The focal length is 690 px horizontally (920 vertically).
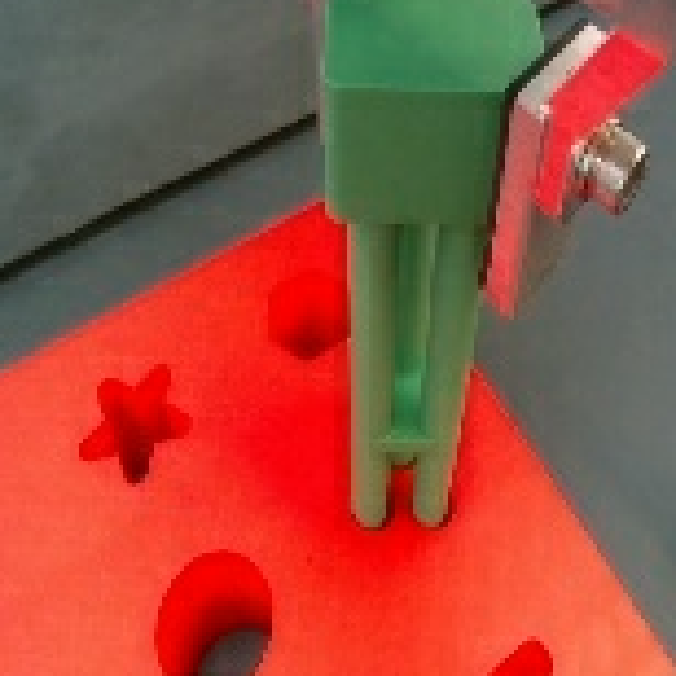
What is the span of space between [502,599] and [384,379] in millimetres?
71

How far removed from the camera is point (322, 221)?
0.951 ft

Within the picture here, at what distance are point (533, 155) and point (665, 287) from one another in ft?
0.828

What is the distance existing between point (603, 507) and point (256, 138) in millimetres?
233

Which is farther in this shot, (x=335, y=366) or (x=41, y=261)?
(x=41, y=261)

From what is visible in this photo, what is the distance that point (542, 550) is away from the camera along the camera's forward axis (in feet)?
0.711

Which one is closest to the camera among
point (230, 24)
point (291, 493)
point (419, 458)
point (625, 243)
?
point (419, 458)

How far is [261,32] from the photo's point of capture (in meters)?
0.381

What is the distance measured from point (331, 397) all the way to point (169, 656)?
83 millimetres

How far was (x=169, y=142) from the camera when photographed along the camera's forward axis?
36.9 cm

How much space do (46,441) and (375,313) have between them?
139mm

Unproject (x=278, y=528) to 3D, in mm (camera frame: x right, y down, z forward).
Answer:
(-19, 46, 225)

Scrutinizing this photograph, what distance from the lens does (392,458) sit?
23.1cm

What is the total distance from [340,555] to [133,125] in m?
0.224

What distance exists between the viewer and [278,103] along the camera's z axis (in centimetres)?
38.7

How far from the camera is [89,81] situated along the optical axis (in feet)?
1.162

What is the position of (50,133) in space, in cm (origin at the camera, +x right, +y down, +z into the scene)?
(-14.2, -7.6, 35.0)

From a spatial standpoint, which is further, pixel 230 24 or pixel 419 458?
pixel 230 24

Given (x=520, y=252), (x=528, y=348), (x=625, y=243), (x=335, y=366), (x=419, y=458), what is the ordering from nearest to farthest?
1. (x=520, y=252)
2. (x=419, y=458)
3. (x=335, y=366)
4. (x=528, y=348)
5. (x=625, y=243)

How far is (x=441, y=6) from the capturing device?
0.132 m

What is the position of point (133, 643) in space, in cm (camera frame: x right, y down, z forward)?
(-6.0, 6.8, 21.0)

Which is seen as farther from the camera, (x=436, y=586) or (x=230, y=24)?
(x=230, y=24)

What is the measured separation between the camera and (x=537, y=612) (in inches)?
8.15
